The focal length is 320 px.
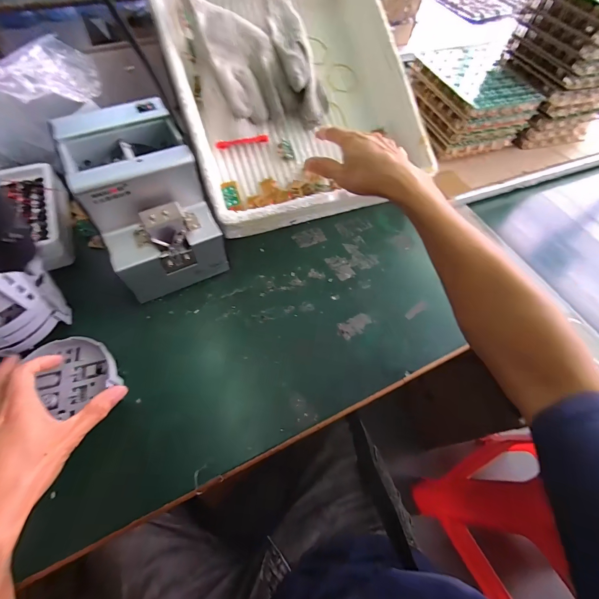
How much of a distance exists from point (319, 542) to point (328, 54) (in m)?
0.757

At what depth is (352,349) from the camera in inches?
15.58

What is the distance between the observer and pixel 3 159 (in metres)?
0.439

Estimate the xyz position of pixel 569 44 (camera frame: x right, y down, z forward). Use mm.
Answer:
(417, -394, 491)

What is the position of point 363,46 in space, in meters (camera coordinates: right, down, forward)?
(0.102, -0.401, 0.504)

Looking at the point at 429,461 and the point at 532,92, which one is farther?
the point at 429,461

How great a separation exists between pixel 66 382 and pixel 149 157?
0.845ft

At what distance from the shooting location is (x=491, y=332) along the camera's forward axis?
28.3cm

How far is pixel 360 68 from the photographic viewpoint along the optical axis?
0.519m

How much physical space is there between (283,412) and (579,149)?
726mm

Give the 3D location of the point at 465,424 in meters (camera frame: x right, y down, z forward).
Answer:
(0.438, 0.330, 0.840)

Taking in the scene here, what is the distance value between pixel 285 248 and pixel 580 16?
1.814 ft

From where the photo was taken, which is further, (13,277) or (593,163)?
(593,163)

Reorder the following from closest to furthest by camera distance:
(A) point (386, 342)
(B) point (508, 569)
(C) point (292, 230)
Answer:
(A) point (386, 342)
(C) point (292, 230)
(B) point (508, 569)

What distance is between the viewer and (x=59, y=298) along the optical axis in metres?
0.374

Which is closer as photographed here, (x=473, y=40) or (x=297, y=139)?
(x=297, y=139)

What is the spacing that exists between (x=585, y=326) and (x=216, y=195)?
51.0 cm

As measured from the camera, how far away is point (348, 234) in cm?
49.3

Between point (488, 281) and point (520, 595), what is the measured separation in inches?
33.96

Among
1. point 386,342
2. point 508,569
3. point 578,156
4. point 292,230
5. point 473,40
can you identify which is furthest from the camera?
point 473,40

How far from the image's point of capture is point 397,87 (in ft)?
1.591

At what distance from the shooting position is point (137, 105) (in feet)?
1.241

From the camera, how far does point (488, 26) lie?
0.925m
